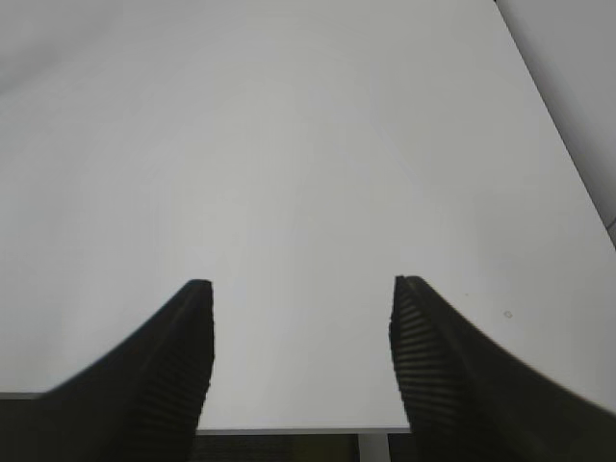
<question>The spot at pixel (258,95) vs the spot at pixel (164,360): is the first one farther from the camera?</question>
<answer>yep</answer>
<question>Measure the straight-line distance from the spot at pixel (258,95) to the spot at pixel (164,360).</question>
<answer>about 39.2 cm</answer>
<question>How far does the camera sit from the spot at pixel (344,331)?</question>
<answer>about 31.5 cm</answer>
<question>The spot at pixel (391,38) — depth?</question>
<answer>about 49.7 cm</answer>
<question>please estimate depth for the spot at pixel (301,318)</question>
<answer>about 32.1 cm</answer>
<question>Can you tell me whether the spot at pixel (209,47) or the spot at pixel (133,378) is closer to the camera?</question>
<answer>the spot at pixel (133,378)</answer>
